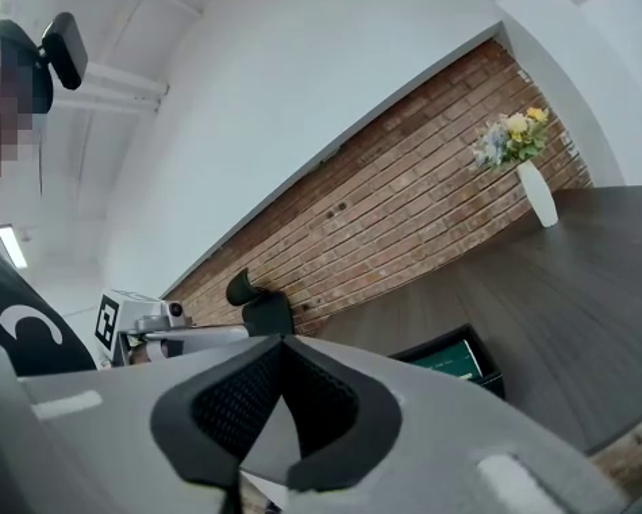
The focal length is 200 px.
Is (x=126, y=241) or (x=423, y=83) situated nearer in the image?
(x=423, y=83)

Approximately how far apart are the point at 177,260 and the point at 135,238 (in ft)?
2.875

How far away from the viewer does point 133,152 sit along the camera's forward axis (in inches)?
52.51

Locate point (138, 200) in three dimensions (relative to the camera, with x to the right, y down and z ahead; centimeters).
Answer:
(-170.1, -51.3, 141.5)

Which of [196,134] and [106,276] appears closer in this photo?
[196,134]

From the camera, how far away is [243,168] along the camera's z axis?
3.001 feet

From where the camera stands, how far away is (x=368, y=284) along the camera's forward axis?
3.168 feet

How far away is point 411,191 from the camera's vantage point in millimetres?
810

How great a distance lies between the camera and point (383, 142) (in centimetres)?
79.9

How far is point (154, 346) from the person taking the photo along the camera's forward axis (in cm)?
15.3

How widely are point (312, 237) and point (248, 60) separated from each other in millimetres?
1026

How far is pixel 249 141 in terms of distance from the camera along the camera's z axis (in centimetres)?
87.0

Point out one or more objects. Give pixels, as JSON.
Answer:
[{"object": "flower vase", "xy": [539, 200]}]

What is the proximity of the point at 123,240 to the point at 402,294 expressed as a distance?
280.3 cm

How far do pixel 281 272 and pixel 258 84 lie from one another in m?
1.005

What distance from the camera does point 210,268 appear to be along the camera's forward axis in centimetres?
136.3

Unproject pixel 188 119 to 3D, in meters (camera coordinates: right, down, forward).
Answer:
(-0.838, -0.901, 0.985)

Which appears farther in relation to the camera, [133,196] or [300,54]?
[133,196]
